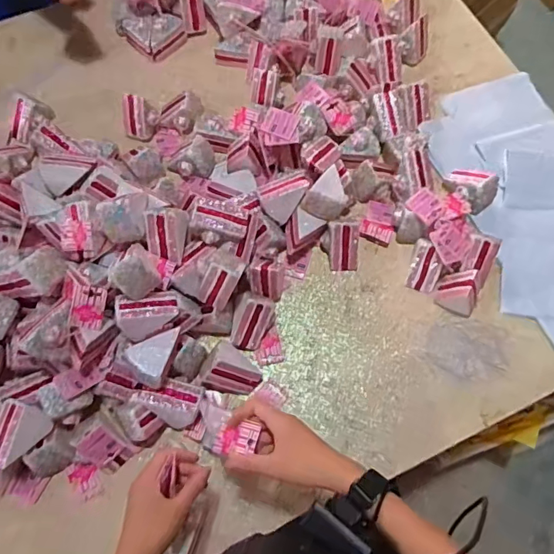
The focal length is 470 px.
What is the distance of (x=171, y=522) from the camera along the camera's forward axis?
0.488 metres

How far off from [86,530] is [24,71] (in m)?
0.872

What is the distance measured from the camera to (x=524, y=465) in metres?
1.349

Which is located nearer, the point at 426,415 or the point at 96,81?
the point at 426,415

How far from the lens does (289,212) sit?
0.790m

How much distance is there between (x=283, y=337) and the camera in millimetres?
776

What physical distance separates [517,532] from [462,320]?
34.85 inches

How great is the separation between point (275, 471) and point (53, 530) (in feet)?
1.418

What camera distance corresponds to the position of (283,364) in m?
0.764

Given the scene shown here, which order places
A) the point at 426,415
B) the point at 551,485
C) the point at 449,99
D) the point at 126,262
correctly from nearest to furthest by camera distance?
the point at 126,262 → the point at 426,415 → the point at 449,99 → the point at 551,485

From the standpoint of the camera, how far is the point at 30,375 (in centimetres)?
74.7

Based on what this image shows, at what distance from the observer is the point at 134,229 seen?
671 mm

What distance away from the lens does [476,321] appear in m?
0.794

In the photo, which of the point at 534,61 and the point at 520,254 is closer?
the point at 520,254

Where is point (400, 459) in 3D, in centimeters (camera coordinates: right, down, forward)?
(18.9, 27.9, 71.4)

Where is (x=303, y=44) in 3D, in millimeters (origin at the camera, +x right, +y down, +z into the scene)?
(51, -446, 894)

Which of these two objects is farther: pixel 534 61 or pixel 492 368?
pixel 534 61

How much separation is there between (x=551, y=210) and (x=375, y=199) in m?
0.315

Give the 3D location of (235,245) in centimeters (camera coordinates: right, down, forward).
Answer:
(-6.6, -5.0, 73.9)

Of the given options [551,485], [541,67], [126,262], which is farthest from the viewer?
[541,67]

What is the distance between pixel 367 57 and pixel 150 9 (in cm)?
44.2

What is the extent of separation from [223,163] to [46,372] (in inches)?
18.84

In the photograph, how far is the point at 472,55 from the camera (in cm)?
96.2
